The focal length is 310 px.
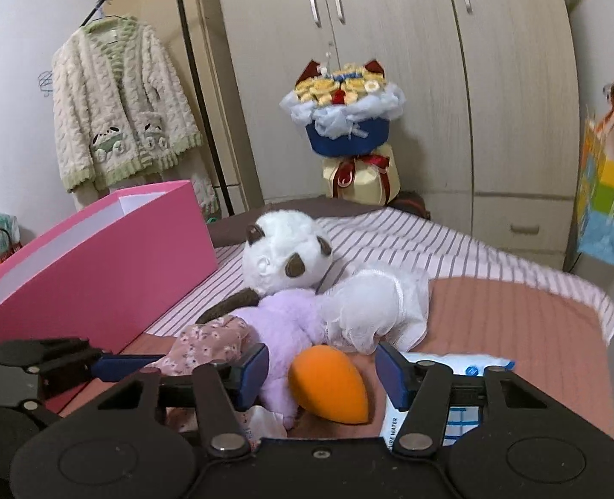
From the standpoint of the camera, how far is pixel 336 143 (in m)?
0.686

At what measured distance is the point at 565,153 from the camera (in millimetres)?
661

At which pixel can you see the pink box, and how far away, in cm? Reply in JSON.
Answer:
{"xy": [116, 271], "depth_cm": 25.3}

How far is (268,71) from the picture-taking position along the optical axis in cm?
89.6

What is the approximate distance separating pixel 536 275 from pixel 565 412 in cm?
25.5

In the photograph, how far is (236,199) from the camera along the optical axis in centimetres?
132.2

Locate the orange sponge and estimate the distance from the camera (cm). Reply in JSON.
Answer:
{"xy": [329, 384], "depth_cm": 15.9}

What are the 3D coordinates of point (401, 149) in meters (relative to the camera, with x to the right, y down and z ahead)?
(0.272, -0.298, 0.872)

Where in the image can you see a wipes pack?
(457, 365)

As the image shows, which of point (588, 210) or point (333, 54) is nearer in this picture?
point (588, 210)

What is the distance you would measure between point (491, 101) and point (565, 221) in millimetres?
432

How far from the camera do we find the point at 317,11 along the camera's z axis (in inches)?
29.35

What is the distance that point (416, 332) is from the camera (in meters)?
0.191

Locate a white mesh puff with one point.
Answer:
(376, 305)

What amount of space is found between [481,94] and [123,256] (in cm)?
88.9

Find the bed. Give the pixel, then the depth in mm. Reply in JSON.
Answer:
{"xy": [508, 318], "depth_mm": 210}

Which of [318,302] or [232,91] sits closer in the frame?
[318,302]

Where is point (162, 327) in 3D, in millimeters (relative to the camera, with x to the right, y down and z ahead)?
(-142, 73, 282)

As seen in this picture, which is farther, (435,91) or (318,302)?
(435,91)

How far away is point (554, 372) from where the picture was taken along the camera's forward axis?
15.4 cm

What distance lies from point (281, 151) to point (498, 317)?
0.917 metres

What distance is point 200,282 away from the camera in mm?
345
